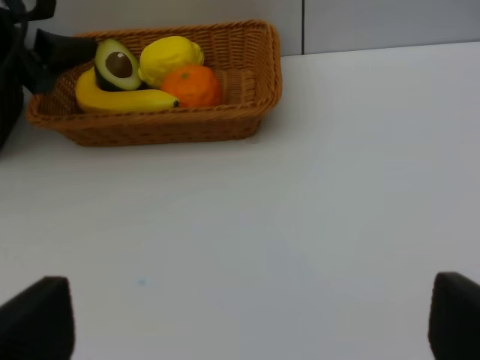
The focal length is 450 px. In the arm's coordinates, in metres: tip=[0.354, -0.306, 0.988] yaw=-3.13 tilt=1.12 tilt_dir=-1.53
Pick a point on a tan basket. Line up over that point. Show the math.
Tan basket: pixel (157, 124)
Going straight down, the gripper lands: below the picture
Gap right in the picture ≈ -0.108 m
Gap up in the picture ≈ 0.329 m
Picture right, in the arm's axes = (cos(yaw), sin(yaw)) = (cos(-3.13), sin(-3.13)) = (-1.000, -0.012)
Picture up, in the arm's axes = (-sin(yaw), cos(yaw)) = (0.012, -1.000)
Move = gap right * picture right + gap up * picture up = -0.108 * (-1.000, -0.012) + 0.329 * (0.012, -1.000) = (0.112, -0.328) m
New position = tip + move = (0.354, -0.306) + (0.112, -0.328) = (0.466, -0.634) m
Distance to move = sqrt(0.112^2 + (-0.328)^2) = 0.347 m
Lined up before moving (within 0.02 m)? 0.347 >= 0.02, so no
